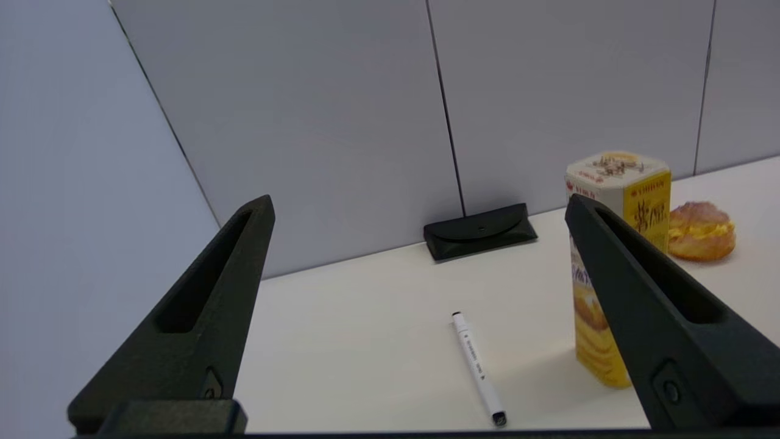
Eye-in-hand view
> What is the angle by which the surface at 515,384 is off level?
0 deg.
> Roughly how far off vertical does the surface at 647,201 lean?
1 deg.
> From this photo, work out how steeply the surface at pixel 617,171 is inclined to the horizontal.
1 deg.
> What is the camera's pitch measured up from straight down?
65 deg.
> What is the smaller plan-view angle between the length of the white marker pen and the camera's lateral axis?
84 deg.
